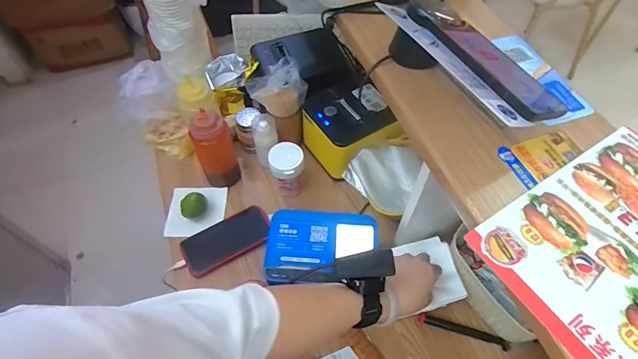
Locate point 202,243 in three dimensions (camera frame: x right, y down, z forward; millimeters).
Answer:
(-209, 117, 693)

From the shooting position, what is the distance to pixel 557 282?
0.337 m

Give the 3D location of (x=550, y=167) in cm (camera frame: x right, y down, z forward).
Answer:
(26.2, -1.4, 41.4)

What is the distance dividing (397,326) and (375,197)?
225 millimetres

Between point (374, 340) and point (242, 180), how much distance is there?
0.416 meters

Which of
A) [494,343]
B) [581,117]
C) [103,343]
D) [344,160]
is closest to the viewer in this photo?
[103,343]

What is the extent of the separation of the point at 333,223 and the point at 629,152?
0.402 m

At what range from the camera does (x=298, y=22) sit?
101.0 centimetres

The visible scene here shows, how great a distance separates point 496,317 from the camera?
0.556 metres

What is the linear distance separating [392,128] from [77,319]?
599 millimetres

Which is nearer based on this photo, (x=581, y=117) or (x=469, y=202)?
(x=469, y=202)

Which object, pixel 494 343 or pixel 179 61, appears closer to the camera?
pixel 494 343

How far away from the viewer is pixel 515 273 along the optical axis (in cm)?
34.4

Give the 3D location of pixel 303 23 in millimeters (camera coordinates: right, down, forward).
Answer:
(-41, -414, 1001)

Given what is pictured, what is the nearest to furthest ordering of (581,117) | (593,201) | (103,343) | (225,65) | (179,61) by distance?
(103,343) → (593,201) → (581,117) → (225,65) → (179,61)

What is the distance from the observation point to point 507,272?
1.134 feet

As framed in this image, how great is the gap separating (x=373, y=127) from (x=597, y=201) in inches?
15.73

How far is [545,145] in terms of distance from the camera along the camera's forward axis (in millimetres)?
432

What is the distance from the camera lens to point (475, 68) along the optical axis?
42.0 centimetres

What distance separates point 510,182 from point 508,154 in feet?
0.132

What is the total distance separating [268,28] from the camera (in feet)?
3.301

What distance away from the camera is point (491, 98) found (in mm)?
378

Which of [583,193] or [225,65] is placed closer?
[583,193]
